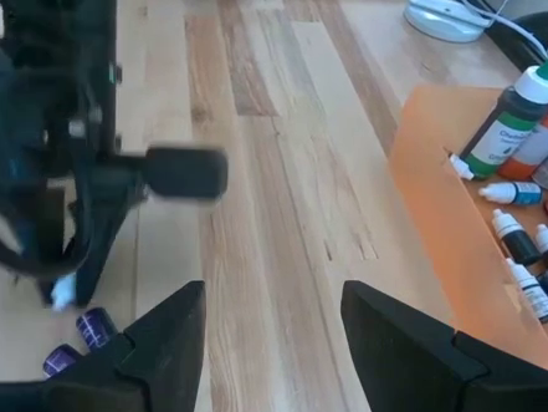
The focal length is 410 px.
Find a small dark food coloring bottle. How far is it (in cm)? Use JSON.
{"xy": [523, 250], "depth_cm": 29.6}
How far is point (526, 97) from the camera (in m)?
0.296
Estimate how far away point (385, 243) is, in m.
0.309
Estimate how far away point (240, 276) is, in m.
0.279
